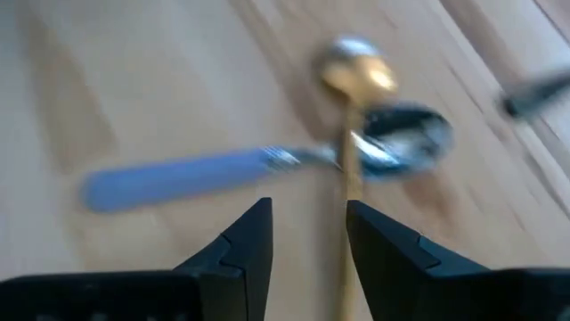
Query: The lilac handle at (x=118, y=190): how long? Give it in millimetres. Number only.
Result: 89
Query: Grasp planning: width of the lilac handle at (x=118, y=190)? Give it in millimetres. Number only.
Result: 18
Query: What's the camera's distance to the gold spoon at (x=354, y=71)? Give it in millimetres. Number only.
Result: 138
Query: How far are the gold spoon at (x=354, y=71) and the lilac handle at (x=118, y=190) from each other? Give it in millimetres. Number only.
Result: 125
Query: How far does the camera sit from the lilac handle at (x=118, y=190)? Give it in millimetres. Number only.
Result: 135
